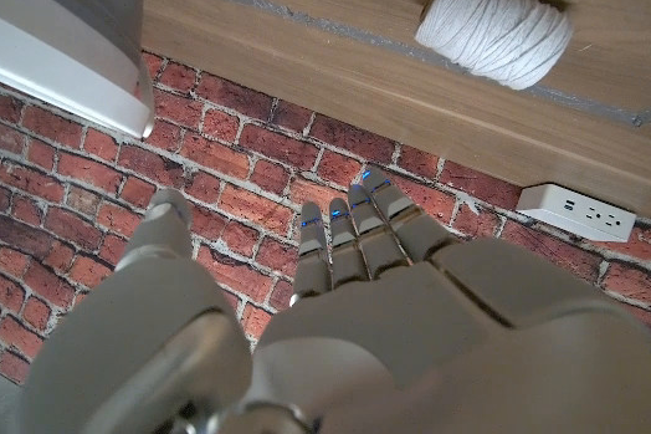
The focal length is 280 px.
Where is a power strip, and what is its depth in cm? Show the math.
Location: (557, 205)
Edges: (569, 231), (582, 195)
Apparent span = sqrt((582 - 569)^2 + (231 - 195)^2) = 38 px
Real span ≈ 6.5 cm
Depth = focal length * real span / apparent span = 280 * 6.5 / 38 = 47.9 cm
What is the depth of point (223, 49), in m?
0.49
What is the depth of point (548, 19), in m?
0.19
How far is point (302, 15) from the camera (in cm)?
32.9
